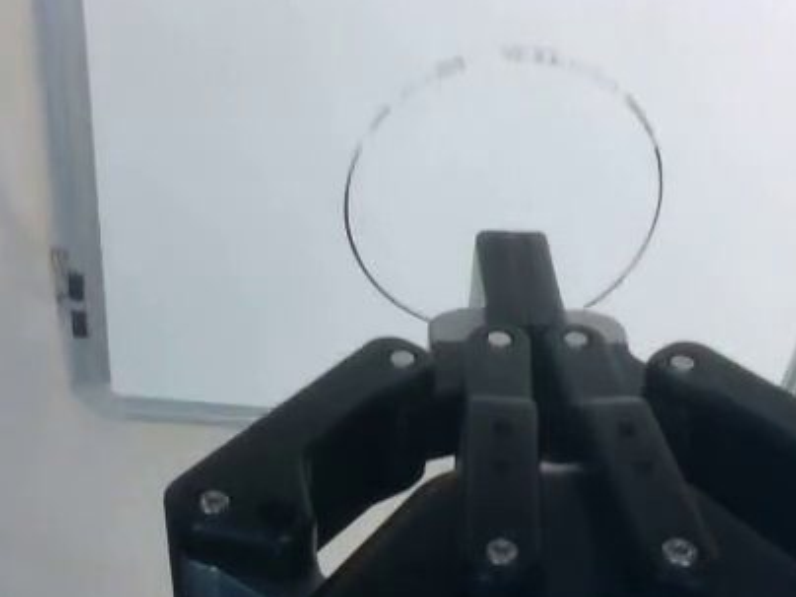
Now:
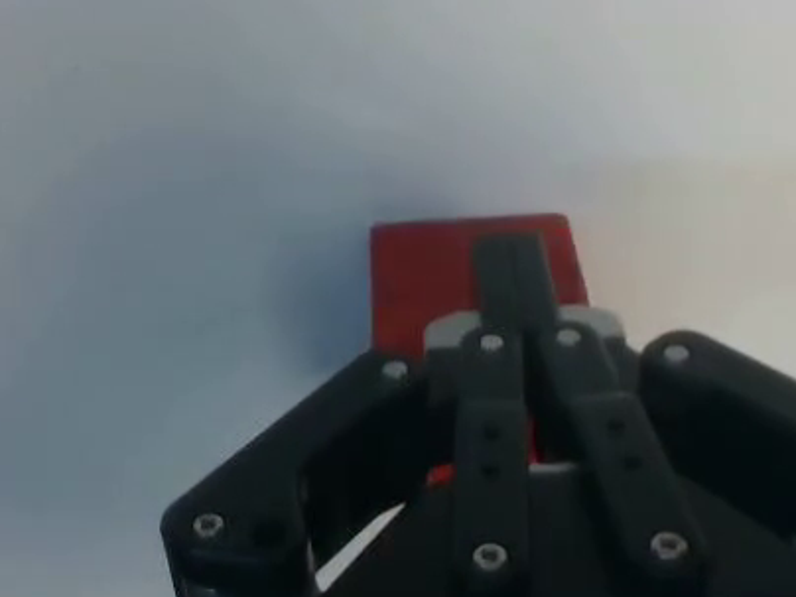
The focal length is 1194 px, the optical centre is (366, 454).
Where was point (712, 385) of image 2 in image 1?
moved
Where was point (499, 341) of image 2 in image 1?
moved
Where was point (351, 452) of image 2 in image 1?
moved
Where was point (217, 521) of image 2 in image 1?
moved
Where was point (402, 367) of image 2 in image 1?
moved
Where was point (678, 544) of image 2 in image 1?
moved
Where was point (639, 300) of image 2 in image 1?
out of view
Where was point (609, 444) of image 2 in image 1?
moved
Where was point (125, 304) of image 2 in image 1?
out of view
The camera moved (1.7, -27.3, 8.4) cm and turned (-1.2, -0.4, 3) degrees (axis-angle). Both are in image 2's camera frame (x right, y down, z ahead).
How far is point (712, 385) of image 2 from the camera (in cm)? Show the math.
In image 1: it moved, so can't triangulate
Depth: about 18.1 cm
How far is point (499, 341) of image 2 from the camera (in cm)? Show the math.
In image 1: it moved, so can't triangulate
Depth: about 19.1 cm
